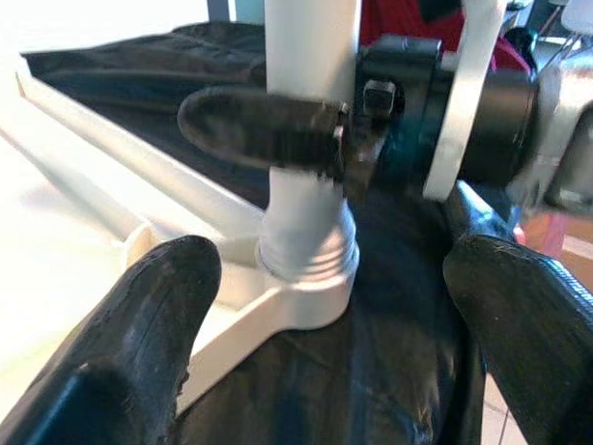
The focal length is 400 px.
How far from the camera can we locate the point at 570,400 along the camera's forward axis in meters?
0.06

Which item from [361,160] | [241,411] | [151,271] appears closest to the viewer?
[151,271]

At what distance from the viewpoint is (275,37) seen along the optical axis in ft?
0.46

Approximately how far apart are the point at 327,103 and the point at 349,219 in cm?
7.3

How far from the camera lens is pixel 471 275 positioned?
3.48 inches

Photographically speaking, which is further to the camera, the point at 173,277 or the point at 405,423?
the point at 405,423

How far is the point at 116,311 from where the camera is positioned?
0.214 feet

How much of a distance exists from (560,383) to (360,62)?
119 millimetres

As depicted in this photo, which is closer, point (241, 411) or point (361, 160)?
point (361, 160)

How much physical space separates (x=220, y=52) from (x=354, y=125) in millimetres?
434

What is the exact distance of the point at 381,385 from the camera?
7.20 inches

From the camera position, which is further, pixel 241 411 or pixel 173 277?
pixel 241 411

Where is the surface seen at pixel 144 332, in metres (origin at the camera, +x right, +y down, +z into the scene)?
(-0.025, 0.018, 0.065)

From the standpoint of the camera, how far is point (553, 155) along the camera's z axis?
13.0 centimetres

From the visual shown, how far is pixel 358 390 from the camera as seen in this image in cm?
18.1

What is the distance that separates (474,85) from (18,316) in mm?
224

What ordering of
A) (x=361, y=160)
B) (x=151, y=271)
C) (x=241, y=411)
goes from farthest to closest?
(x=241, y=411)
(x=361, y=160)
(x=151, y=271)

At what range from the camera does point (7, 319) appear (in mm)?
192

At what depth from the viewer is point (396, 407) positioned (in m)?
0.17

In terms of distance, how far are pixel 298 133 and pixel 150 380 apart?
0.305 feet

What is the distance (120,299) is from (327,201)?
11.6 centimetres

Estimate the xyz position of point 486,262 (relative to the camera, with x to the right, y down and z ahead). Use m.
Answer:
(0.041, 0.008, 0.084)

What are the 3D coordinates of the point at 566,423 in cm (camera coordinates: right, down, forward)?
(4.3, 3.2, 6.2)
